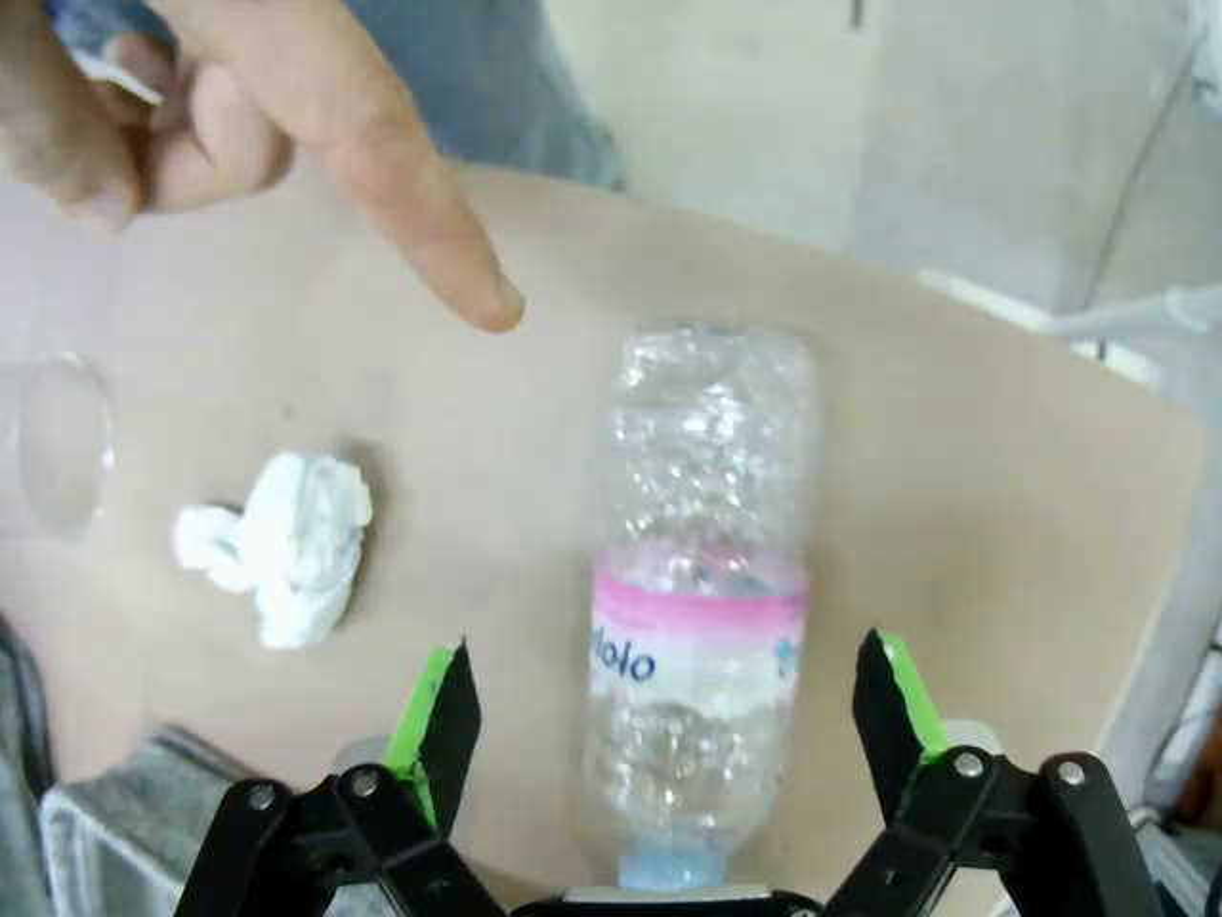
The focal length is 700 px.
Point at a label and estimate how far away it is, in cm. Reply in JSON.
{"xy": [722, 658], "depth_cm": 15.7}
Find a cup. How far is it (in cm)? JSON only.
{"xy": [58, 430], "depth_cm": 25.2}
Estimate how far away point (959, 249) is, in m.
0.969
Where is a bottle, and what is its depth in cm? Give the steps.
Position in the image: (697, 625)
Edge pixels: (592, 601), (804, 616)
Apparent size = √((804 − 592)² + (616 − 601)²) = 213 px
Actual size ≈ 5.2 cm
Distance = focal length × actual size ÷ apparent size = 700 × 5.2 ÷ 213 = 17.1 cm
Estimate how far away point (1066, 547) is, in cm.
18.4
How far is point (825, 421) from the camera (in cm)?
19.4
